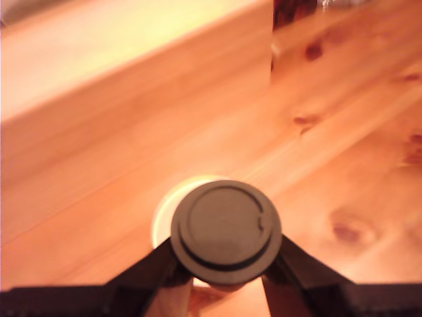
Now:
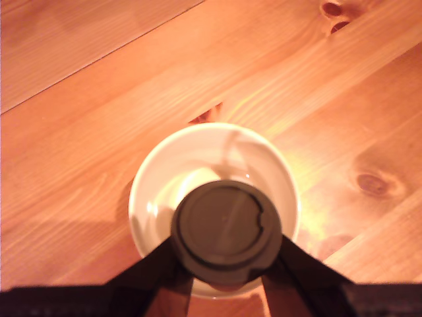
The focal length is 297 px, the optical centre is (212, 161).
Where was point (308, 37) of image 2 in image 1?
[284, 138]
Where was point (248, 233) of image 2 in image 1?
moved
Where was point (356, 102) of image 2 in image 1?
[324, 176]
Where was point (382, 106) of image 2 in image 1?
[345, 177]
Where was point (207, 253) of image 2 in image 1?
moved
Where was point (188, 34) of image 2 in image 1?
[203, 144]
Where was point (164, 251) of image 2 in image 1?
on the gripper
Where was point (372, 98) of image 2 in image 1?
[336, 173]
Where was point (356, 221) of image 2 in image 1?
[336, 263]
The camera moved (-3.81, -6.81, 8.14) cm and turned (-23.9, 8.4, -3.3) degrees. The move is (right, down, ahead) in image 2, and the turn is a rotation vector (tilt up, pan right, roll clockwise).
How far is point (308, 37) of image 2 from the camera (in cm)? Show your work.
Match in image 1: (284, 138)
Lens distortion: small
Corrected for the turn = (284, 138) rotated by (23.9, -8.4, 3.3) degrees = (250, 7)
Shift in x = 250 − 308 = -58 px
Pixels from centre = 250 − 212 = 38 px
Depth = (focal length × move right − pixels from centre × move ahead) / shift = (297 × (-3.81) − 38 × 8.14) / (-58) = (-1131.57 − 309.32) / (-58) = -1440.89 / (-58) = 24.8 cm
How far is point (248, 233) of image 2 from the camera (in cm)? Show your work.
Match in image 1: it moved, so can't triangulate
Depth ≈ 8.8 cm
